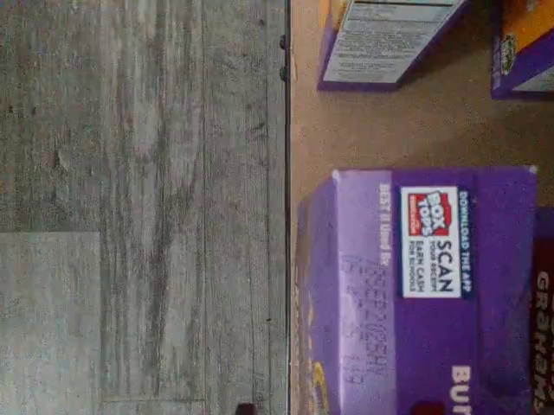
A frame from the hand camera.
How much is the distance from the surface at <500, 55> to the surface at <71, 139> in centimeters? Roughly is fine.
Approximately 29 cm.
How much is the distance from the surface at <518, 320> to the surface at <63, 226> in centimeters? Roughly is fine.
Approximately 34 cm.
How much is the distance from the surface at <5, 284> to the surface at <55, 276> in centimeters? Roughly is fine.
Approximately 4 cm.
Does the camera see the surface at <63, 226> from a shorter distance than the surface at <518, 320>? (yes/no)
No.
Compare the surface at <5, 284> with the surface at <500, 55>: which one is closer to the camera?
The surface at <500, 55>.
